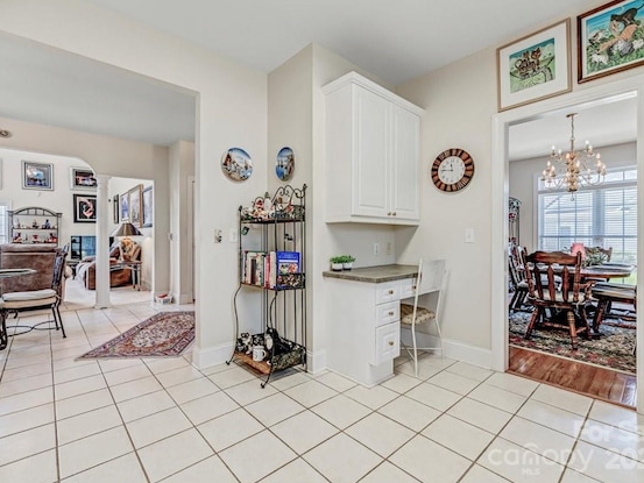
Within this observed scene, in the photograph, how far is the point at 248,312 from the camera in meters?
3.07

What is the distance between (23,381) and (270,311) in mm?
1927

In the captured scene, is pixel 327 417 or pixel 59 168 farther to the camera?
pixel 59 168

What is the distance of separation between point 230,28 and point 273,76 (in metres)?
0.65

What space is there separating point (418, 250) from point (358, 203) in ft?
3.42

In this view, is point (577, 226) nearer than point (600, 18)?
No

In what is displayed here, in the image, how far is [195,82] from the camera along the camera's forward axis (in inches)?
106

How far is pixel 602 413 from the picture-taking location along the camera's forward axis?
2021 mm

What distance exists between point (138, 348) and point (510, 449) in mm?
3177

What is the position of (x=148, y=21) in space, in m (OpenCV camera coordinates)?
(-1.28, -1.63, 2.39)

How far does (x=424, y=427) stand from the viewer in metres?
1.87

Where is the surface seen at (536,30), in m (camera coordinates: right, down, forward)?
(1.62, -1.59, 2.44)

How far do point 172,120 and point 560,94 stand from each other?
13.7ft

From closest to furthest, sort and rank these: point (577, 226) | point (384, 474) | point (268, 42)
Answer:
1. point (384, 474)
2. point (268, 42)
3. point (577, 226)

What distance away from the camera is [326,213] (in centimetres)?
271

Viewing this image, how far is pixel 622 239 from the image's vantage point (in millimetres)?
5463

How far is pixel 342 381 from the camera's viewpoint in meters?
2.50

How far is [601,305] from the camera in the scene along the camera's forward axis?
374 cm

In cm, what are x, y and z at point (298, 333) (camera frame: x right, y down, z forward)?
(-20, 80, 282)

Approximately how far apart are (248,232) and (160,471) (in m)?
1.92

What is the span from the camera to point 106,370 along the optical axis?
2676mm

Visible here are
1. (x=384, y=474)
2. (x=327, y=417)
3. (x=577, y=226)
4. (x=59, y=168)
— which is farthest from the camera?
(x=59, y=168)
